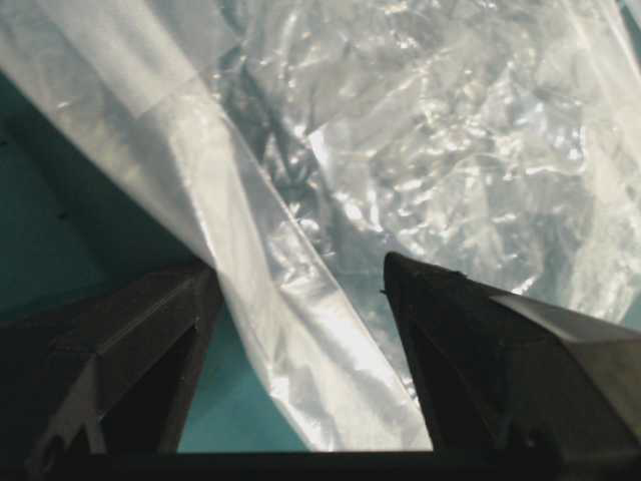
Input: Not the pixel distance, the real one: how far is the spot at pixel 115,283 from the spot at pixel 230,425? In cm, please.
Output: Approx. 4.9 cm
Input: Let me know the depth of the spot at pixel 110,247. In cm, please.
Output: Approx. 15.6 cm
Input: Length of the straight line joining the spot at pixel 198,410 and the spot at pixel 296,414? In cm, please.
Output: Approx. 2.6 cm
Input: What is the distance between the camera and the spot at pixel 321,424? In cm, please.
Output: Approx. 17.1 cm
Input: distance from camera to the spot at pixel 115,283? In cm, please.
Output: Approx. 16.2 cm
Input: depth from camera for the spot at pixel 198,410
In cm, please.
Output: Approx. 16.9 cm
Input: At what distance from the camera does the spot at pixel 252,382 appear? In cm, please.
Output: Approx. 17.3 cm
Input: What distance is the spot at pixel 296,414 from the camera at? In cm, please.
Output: Approx. 17.0 cm
